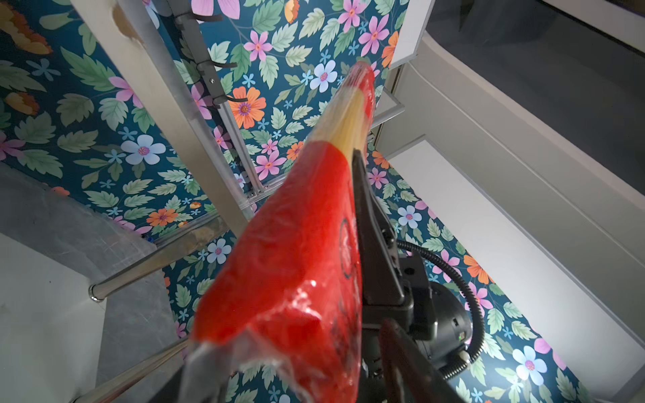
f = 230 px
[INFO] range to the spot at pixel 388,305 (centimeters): 13
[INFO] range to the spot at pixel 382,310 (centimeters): 13
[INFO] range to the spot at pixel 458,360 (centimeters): 18
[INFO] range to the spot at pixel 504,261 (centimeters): 77
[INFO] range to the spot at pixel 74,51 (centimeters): 36
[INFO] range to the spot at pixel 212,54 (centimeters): 46
